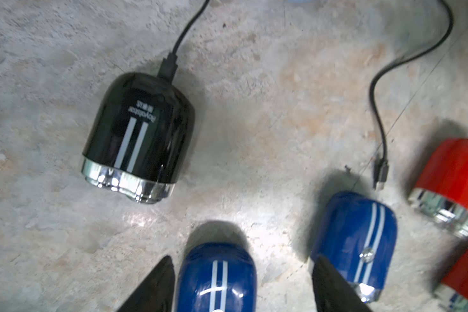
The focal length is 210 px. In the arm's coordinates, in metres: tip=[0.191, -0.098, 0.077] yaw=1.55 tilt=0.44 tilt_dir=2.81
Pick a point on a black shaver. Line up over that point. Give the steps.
Black shaver: pixel (136, 135)
Spot straight below the gripper: (230, 208)
Offset right in the picture ≈ -0.055 m
Offset up in the picture ≈ 0.054 m
Picture right, in the arm's axes = (cos(yaw), sin(yaw)) = (cos(1.55), sin(1.55)) = (0.021, 1.000)
Picture up, in the arm's axes = (-sin(yaw), cos(yaw)) = (-1.000, 0.021)
Move = offset right · picture right + offset up · picture up = -0.055 · (0.021, 1.000) + 0.054 · (-1.000, 0.021) = (-0.055, -0.054) m
Target = tip + move = (0.191, -0.098) + (-0.055, -0.054) = (0.136, -0.152) m
Distance to move = √((-0.055)² + (-0.054)²) = 0.077 m
Lined up to begin with (within 0.02 m)? 0.077 ≥ 0.02, so no
